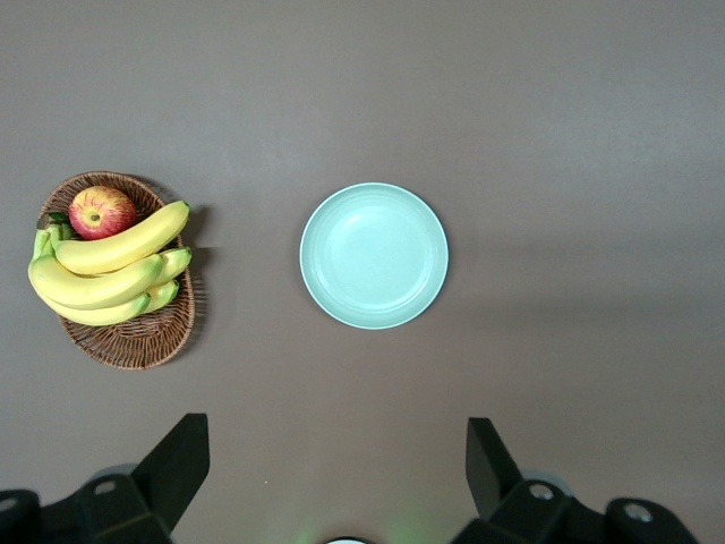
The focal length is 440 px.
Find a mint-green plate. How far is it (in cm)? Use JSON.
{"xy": [374, 248], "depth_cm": 60.7}
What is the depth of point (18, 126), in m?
0.601
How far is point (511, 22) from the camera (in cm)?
55.0
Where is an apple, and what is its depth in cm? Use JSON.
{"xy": [102, 210], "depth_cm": 54.5}
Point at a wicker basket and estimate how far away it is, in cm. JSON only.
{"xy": [142, 342], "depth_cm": 63.9}
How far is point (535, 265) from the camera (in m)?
0.605
